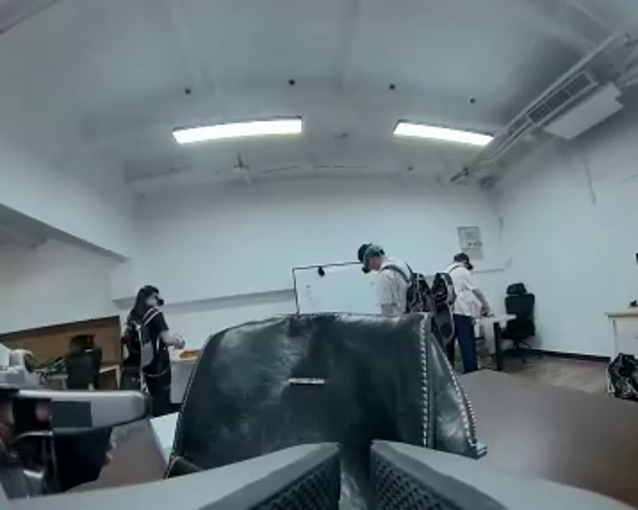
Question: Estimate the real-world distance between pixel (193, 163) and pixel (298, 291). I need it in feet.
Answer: 7

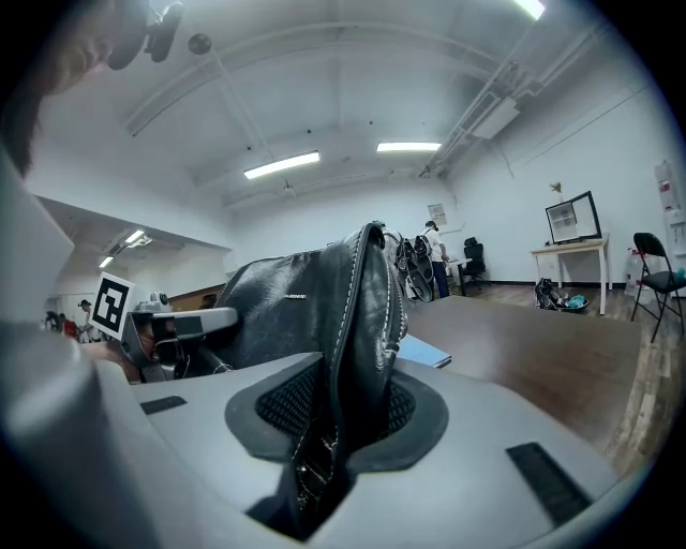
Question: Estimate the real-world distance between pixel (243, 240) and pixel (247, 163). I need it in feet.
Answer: 6

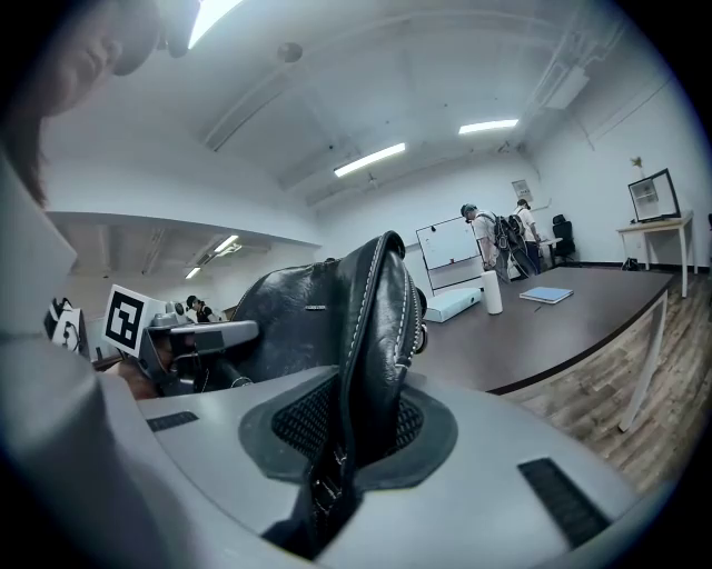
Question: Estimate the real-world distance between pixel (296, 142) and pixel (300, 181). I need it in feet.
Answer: 3

